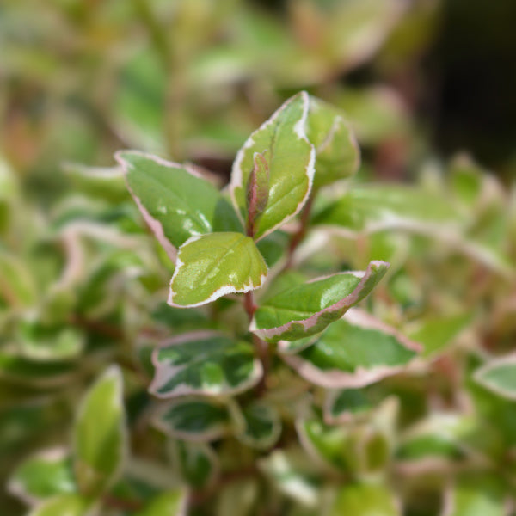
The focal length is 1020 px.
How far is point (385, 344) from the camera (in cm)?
15.4
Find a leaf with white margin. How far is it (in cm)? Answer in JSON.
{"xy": [281, 165], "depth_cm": 14.1}
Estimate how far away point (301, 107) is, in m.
0.145
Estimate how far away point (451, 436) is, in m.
0.176
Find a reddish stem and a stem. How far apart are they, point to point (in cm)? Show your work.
Reddish stem: at (299, 231), depth ≈ 16.4 cm
Stem: at (258, 345), depth ≈ 15.2 cm
Offset in the image plane ≈ 1.8 cm
Depth offset = 16.4 − 15.2 = 1.2 cm
Straight-line distance = √(offset in the image plane² + depth offset²) = √(1.8² + 1.2²) = 2.2 cm
